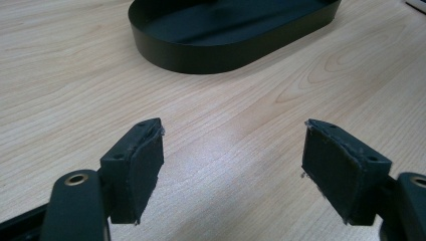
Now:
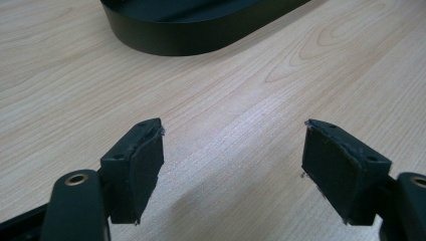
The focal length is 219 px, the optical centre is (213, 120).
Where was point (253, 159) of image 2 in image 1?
[264, 172]
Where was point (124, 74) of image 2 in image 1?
[147, 88]
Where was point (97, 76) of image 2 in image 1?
[123, 89]
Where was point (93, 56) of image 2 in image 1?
[119, 70]
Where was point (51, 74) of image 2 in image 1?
[81, 85]
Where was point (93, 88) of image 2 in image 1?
[119, 100]
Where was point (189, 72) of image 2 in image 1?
[206, 90]
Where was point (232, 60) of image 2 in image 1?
[246, 81]
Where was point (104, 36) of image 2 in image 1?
[130, 53]
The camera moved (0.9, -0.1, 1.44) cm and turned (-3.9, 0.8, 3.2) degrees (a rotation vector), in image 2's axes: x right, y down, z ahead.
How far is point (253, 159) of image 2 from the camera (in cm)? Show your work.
Same point in image 1: (264, 172)
Lens distortion: small
With the camera's turn undone = (264, 172) rotated by (3.9, -0.8, -3.2) degrees = (262, 154)
Shift in x = 262 - 253 = 9 px, too small to triangulate
Depth by eye: about 13.2 cm
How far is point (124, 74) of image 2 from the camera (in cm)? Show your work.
Same point in image 1: (147, 88)
Lens distortion: small
With the camera's turn undone = (147, 88) rotated by (3.9, -0.8, -3.2) degrees = (141, 76)
Shift in x = 141 - 124 = 17 px
Pixels from centre = 141 - 213 = -72 px
Depth = (focal length * move right - pixels from centre * move ahead) / shift = (219 * 0.9 - (-72) * 1.44) / 17 = (197.1 - (-103.68)) / 17 = 300.78 / 17 = 17.7 cm
